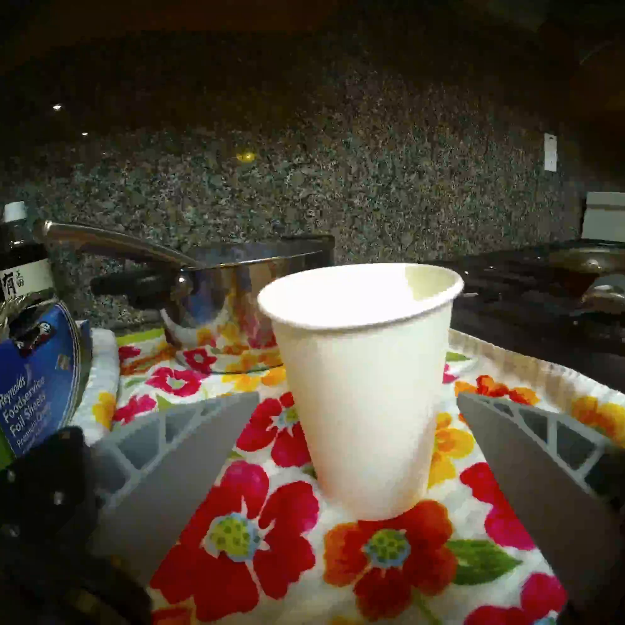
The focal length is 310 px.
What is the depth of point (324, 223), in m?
0.562
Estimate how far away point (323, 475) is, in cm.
13.7
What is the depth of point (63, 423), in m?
0.178
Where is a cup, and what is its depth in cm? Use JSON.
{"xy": [365, 384], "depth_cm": 10.1}
